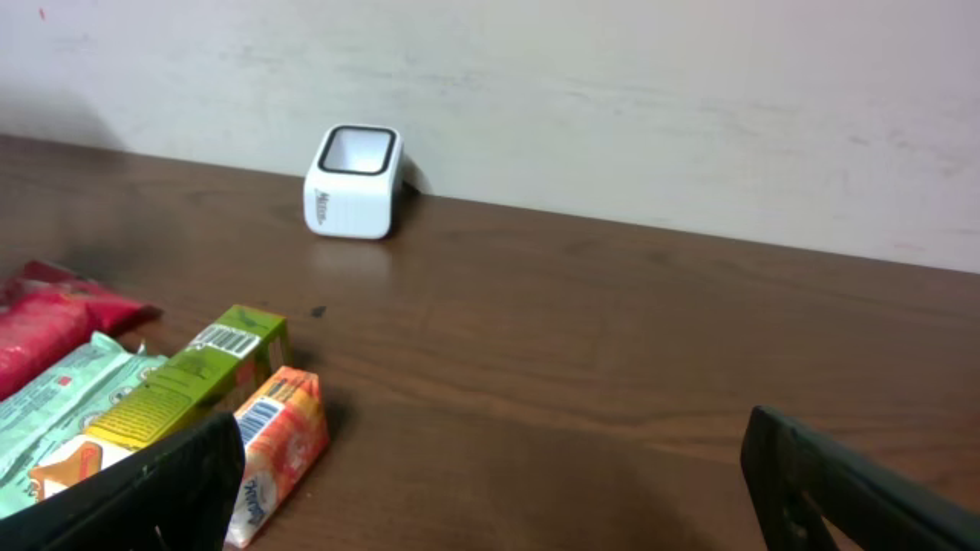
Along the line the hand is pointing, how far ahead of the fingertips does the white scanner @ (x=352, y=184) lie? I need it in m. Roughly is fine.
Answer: 0.40 m in the pointing direction.
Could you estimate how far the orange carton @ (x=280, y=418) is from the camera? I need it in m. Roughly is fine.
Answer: It's 0.24 m away.
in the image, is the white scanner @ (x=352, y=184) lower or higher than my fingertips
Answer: In the image, the white scanner @ (x=352, y=184) appears higher than the fingertips.
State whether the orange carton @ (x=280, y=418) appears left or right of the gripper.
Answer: Left, that's it.
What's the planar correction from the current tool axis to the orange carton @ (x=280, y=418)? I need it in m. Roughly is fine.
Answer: To line the gripper up with the orange carton @ (x=280, y=418) in its own frame, it should move 0.10 m left and 0.09 m down.
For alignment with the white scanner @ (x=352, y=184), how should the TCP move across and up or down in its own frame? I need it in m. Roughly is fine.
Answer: The gripper should go 0.13 m left and 0.05 m down.
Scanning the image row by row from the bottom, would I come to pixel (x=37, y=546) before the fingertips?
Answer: Yes.
